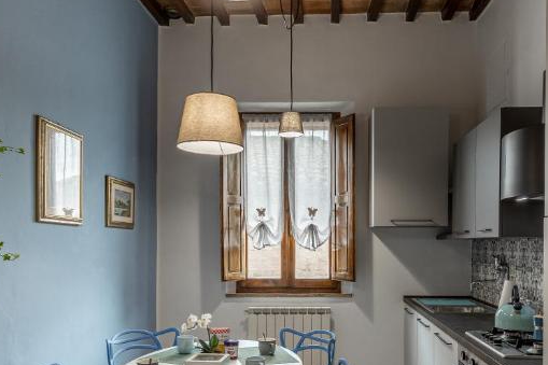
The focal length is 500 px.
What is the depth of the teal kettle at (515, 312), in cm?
252.9
